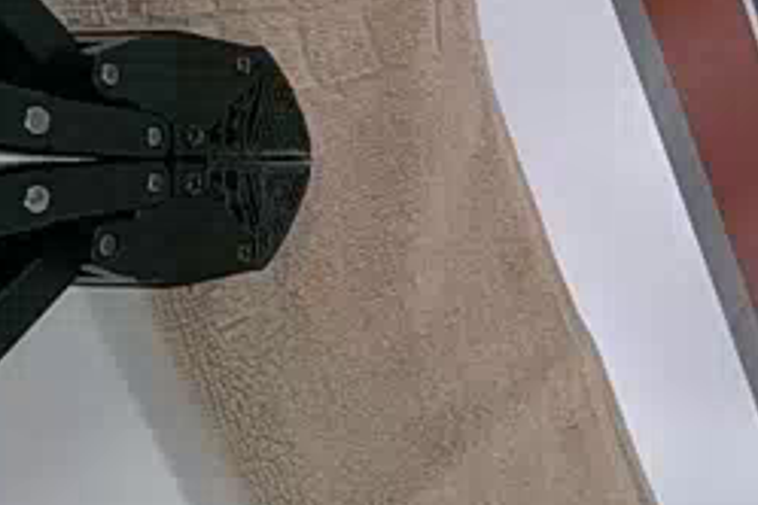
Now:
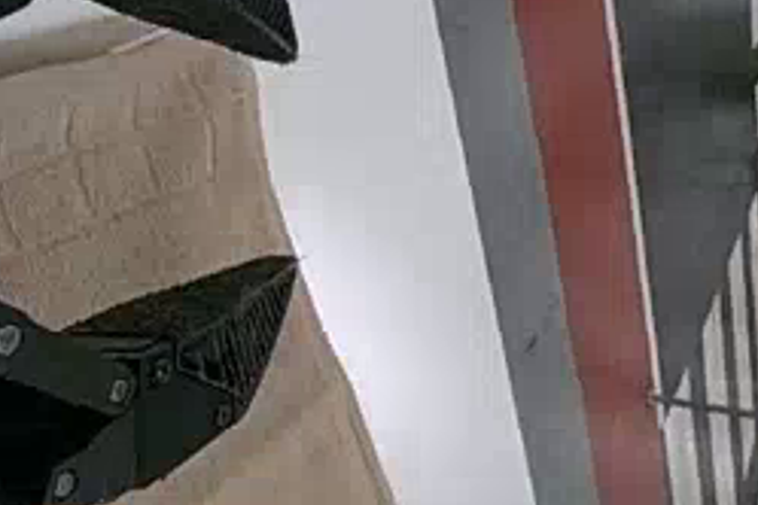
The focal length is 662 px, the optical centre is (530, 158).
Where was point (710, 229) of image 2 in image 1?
out of view
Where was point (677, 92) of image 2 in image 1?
out of view
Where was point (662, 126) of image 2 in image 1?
out of view
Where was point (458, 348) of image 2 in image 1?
[664, 300]
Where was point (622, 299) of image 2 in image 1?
out of view
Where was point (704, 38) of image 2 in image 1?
out of view
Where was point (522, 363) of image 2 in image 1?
hidden
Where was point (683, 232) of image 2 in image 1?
out of view
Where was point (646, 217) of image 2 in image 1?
out of view
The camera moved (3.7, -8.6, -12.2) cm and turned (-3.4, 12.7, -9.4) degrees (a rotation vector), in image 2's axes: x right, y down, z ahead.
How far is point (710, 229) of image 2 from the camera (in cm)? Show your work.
Match in image 1: out of view, so can't triangulate
Estimated depth ≈ 474.9 cm
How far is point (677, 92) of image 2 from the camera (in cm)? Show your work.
Match in image 1: out of view, so can't triangulate
Estimated depth ≈ 401.6 cm
